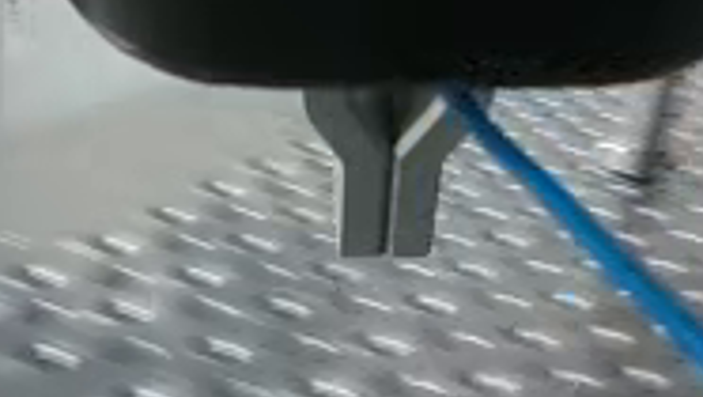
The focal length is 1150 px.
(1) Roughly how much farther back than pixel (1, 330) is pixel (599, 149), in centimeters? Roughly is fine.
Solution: by 13 cm
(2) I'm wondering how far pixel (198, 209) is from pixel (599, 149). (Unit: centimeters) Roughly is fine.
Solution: Just about 13 cm.
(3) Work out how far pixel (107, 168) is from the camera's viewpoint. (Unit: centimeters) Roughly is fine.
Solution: Estimated at 26 cm.
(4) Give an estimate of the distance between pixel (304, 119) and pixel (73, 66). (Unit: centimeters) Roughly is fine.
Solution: About 138 cm.
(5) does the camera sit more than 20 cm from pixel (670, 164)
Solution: Yes.
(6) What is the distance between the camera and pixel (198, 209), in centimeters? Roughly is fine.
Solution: Depth: 25 cm.
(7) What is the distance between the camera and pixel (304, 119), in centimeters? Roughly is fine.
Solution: Its depth is about 31 cm.
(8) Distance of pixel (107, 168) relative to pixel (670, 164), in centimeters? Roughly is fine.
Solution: That's roughly 15 cm.
